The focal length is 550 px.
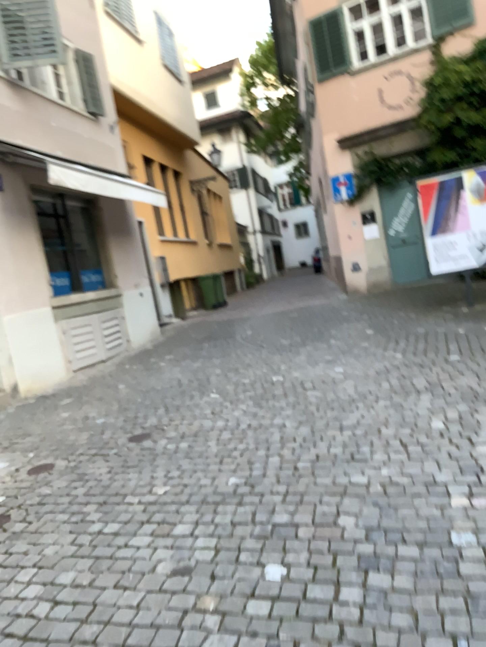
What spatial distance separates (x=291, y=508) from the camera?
9.29ft

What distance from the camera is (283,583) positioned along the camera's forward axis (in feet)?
7.24

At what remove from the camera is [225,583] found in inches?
88.7

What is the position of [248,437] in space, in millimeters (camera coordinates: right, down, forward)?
(46, 885, 3994)

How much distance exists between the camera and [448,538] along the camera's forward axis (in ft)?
7.91

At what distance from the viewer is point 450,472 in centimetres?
300

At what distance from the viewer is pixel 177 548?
258 centimetres

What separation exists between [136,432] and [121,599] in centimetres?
224

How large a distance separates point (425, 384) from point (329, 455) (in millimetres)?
1510

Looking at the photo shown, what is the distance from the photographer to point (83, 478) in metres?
3.64

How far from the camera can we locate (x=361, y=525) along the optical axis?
257cm

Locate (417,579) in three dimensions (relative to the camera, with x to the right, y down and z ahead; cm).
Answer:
(69, 103, 215)

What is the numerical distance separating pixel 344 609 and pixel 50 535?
165 centimetres

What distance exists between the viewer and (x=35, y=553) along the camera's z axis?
2.73 metres

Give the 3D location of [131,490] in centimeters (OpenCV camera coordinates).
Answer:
(-67, 106, 332)
